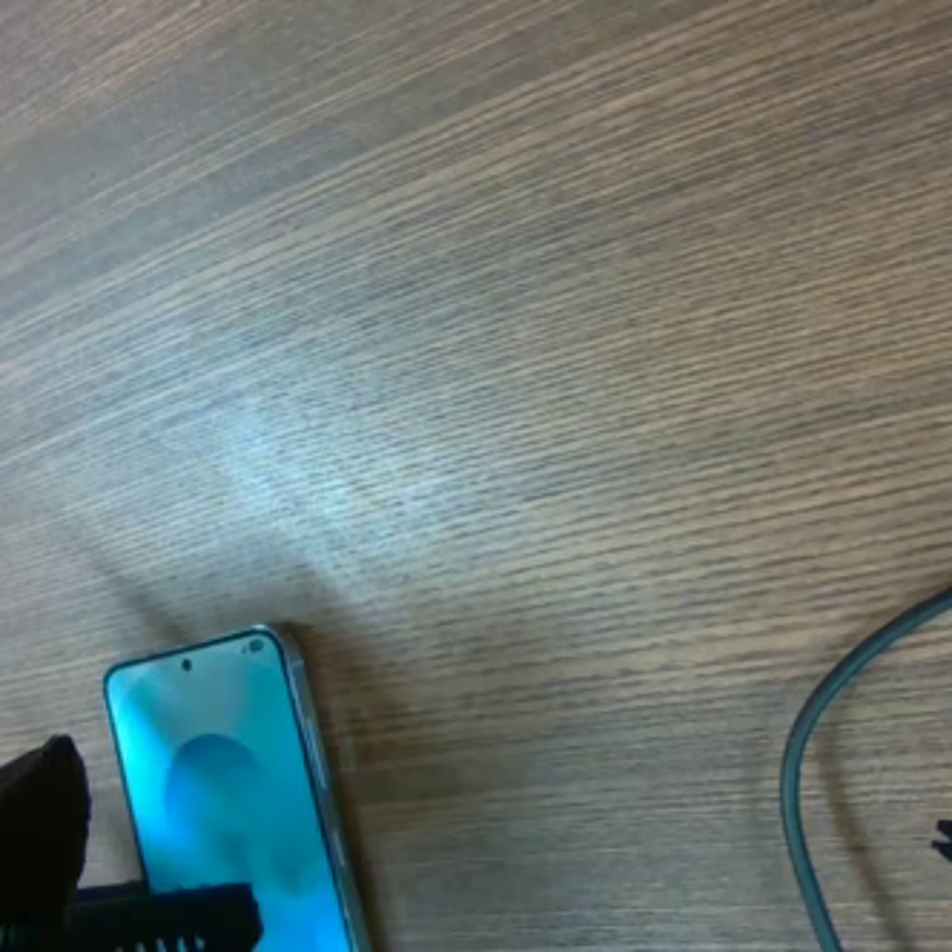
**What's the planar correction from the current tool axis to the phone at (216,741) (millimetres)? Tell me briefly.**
You'd move 89 mm to the left and 107 mm down.

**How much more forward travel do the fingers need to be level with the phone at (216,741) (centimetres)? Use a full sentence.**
Along the gripper's pointing direction, the phone at (216,741) lies ahead of the fingertips by 12.9 cm.

